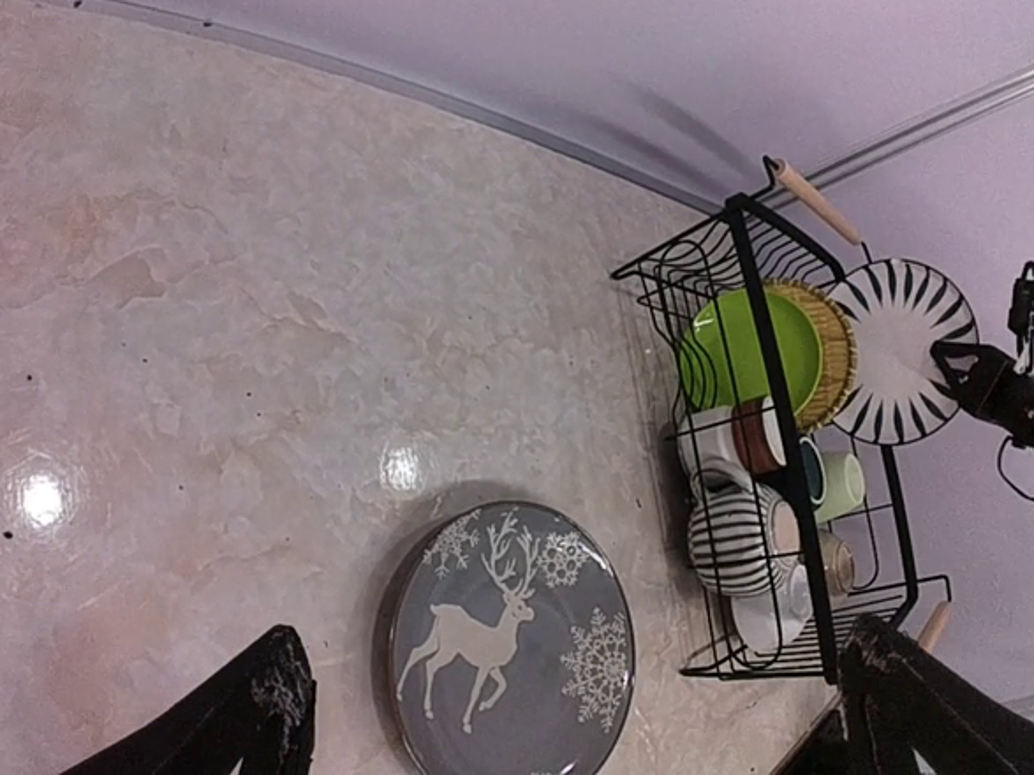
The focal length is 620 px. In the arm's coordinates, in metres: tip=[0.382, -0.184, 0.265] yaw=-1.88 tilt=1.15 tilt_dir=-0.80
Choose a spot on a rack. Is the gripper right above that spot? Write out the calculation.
Rack: pixel (745, 245)
Spot straight below the gripper: (201, 629)
Offset right in the picture: about 0.312 m
Offset up in the picture: about 0.305 m
Picture right, in the arm's axes = (cos(yaw), sin(yaw)) = (cos(-1.88), sin(-1.88)) = (-0.304, -0.953)
Picture up, in the arm's axes = (-sin(yaw), cos(yaw)) = (0.953, -0.304)
Move = offset right * picture right + offset up * picture up = 0.312 * (-0.304, -0.953) + 0.305 * (0.953, -0.304) = (0.196, -0.390) m
Target = tip + move = (0.382, -0.184) + (0.196, -0.390) = (0.578, -0.574) m
Distance to move = sqrt(0.196^2 + (-0.390)^2) = 0.436 m
Lined up (within 0.02 m)? 0.436 >= 0.02, so no
